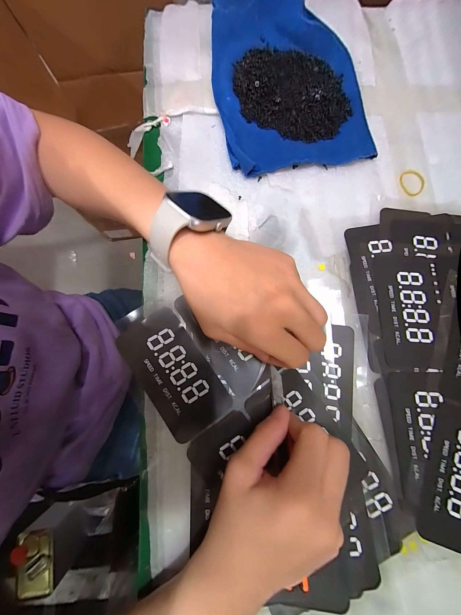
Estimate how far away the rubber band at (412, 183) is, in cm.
24.0
